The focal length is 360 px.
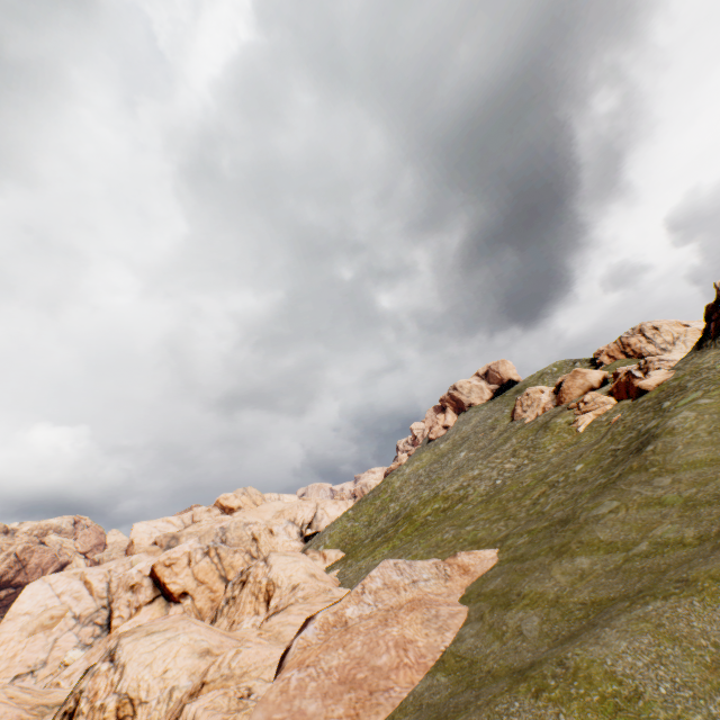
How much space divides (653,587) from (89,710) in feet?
85.3

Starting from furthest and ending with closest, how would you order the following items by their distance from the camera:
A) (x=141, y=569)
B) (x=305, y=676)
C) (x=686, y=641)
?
(x=141, y=569) → (x=305, y=676) → (x=686, y=641)

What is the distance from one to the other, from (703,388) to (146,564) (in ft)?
293

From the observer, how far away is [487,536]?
25.4 metres

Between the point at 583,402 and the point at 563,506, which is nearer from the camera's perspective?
the point at 563,506

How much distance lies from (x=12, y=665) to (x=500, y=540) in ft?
279

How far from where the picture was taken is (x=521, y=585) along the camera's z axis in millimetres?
12344

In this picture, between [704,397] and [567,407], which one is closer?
[704,397]

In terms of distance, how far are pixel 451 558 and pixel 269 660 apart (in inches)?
407

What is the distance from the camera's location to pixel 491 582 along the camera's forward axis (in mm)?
14930

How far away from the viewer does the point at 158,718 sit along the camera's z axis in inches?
662

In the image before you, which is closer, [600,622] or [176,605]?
[600,622]

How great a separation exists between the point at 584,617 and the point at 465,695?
3439mm

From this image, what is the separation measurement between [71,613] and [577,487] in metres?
89.2

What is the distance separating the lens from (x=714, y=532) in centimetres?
904

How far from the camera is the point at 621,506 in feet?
45.9

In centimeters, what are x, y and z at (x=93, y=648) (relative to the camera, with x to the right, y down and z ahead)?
(-4261, 4622, 5766)

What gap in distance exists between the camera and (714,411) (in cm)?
1800

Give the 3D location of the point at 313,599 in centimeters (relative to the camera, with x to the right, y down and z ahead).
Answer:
(-303, 1550, 2334)

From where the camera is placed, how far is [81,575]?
71.1 metres

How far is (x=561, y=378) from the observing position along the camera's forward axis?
2820 inches

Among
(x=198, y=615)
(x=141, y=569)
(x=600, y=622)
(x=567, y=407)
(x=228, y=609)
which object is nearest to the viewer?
(x=600, y=622)

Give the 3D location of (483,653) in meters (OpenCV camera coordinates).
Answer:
(3.20, 7.61, 9.35)
